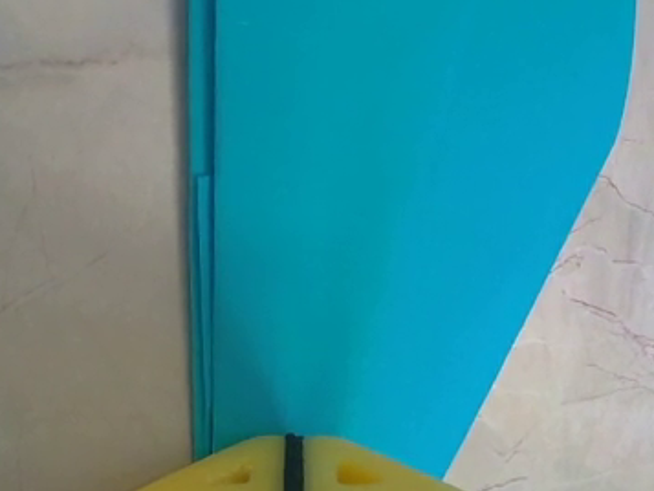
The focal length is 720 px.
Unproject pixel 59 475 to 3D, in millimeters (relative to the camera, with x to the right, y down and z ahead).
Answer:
(-29, 25, 77)

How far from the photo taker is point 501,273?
0.121m

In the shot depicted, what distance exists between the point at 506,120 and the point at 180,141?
5.8 cm

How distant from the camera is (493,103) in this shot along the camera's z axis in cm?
11.3

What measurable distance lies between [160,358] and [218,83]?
3.2 cm

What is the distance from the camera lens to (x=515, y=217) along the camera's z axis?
0.398 feet

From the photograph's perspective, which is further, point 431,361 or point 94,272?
point 431,361

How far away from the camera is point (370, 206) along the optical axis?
9.9cm

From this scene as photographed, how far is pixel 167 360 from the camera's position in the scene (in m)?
0.084

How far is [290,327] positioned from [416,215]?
0.086 ft

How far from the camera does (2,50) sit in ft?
0.218

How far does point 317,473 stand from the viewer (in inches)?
3.18

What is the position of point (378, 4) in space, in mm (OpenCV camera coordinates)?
(7, -32, 94)

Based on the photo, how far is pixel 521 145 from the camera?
0.119m

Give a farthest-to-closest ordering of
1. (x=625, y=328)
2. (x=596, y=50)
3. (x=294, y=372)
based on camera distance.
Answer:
(x=625, y=328) → (x=596, y=50) → (x=294, y=372)

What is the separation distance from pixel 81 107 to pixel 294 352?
0.041m

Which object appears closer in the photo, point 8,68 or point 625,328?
point 8,68

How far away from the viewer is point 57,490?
0.253 feet

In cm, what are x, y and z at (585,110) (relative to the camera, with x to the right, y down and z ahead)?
(4.6, -2.4, 13.0)

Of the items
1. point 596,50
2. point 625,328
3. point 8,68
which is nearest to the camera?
point 8,68

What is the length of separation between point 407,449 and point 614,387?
0.063m

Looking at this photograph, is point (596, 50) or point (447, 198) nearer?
point (447, 198)
